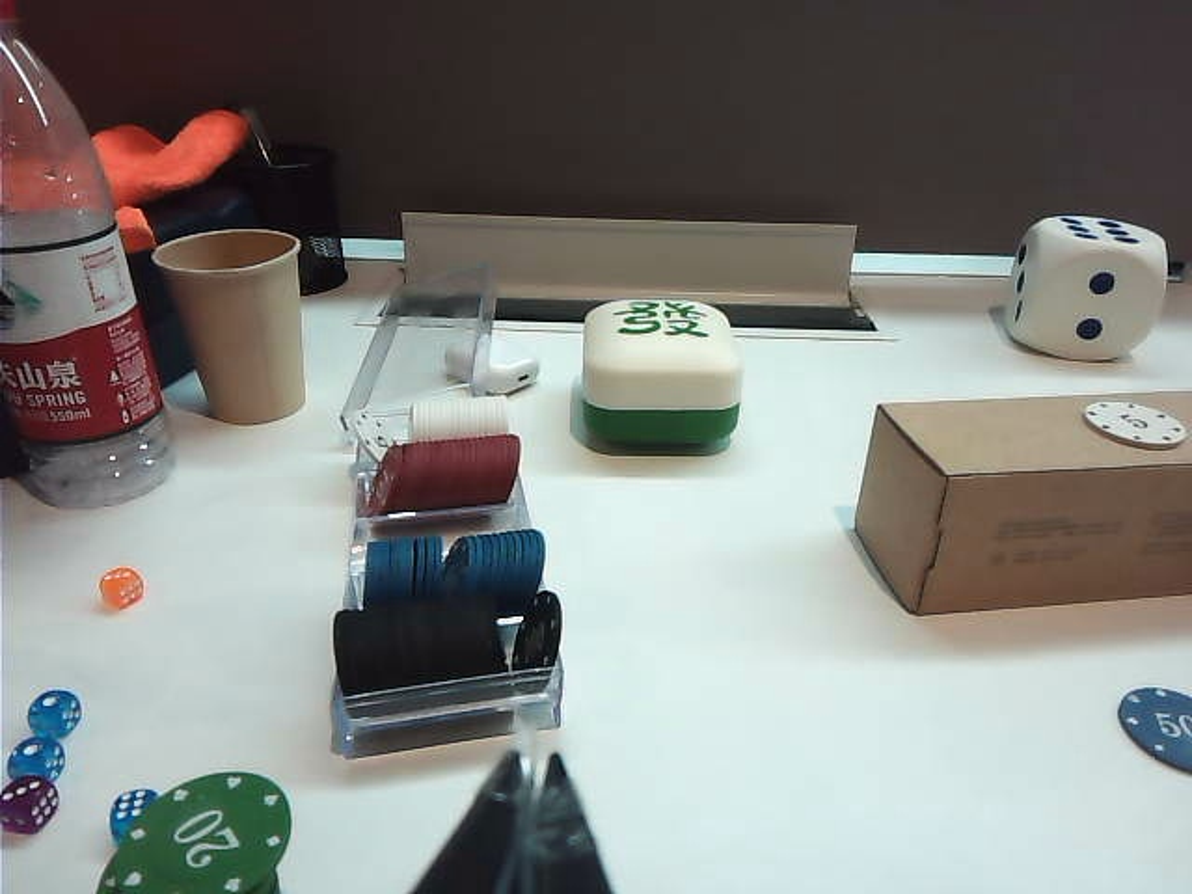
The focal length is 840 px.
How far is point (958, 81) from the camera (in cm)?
66.3
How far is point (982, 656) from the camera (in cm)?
33.3
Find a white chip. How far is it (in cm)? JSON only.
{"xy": [1131, 423], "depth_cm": 35.6}
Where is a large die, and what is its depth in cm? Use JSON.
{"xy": [1090, 274], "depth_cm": 56.5}
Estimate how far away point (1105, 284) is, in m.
0.564
